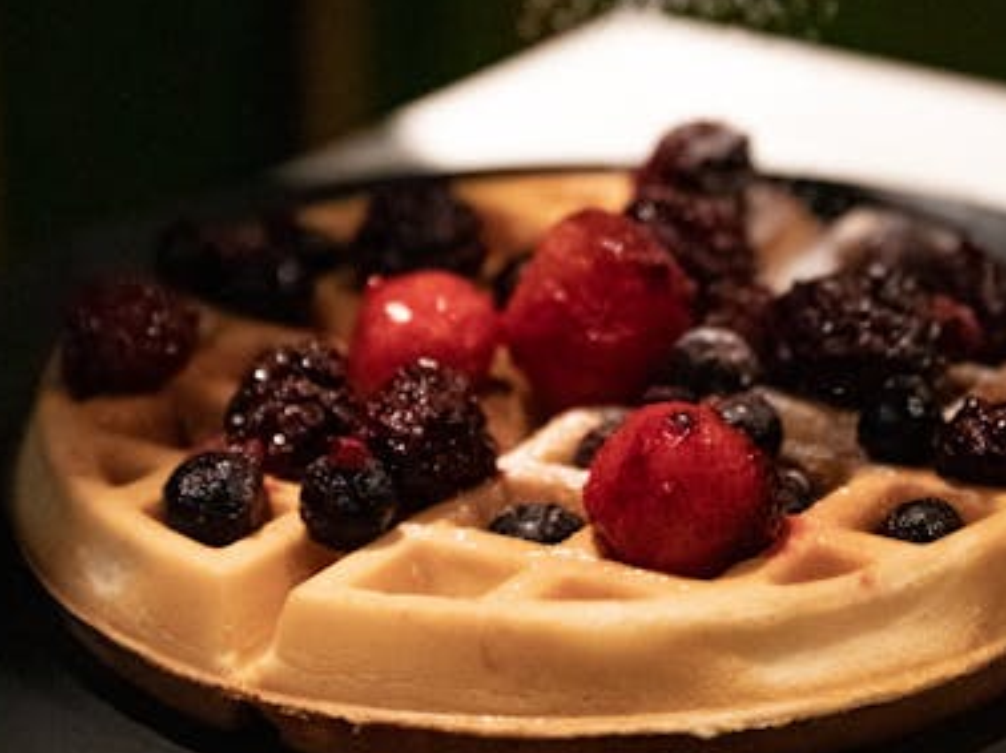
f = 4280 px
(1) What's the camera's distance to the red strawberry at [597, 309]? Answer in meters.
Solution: approximately 0.694 metres
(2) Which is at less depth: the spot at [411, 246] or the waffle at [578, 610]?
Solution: the waffle at [578, 610]
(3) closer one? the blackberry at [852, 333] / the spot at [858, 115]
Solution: the blackberry at [852, 333]
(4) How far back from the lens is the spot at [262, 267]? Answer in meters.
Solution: approximately 0.738 metres
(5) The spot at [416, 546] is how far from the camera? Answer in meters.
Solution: approximately 0.647 metres
